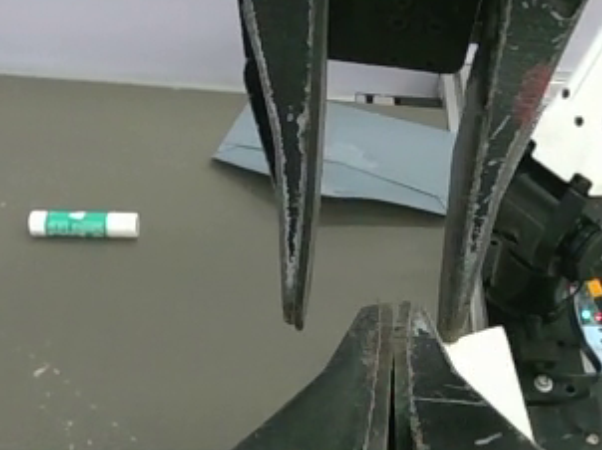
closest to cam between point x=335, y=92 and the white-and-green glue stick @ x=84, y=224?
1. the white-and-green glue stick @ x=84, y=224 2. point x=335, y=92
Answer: 1.
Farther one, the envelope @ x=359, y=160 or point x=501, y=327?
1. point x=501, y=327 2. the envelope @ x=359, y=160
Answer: 2.
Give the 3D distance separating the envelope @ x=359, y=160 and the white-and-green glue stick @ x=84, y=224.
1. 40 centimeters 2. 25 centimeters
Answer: 2.
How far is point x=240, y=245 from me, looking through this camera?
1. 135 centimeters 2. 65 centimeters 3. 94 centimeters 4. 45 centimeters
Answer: 2.
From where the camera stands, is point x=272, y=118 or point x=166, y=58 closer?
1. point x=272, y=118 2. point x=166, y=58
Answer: 1.
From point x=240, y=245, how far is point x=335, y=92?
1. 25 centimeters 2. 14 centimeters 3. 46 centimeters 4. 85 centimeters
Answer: 1.
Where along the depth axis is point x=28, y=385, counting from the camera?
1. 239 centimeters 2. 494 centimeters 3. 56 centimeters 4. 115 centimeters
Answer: 3.
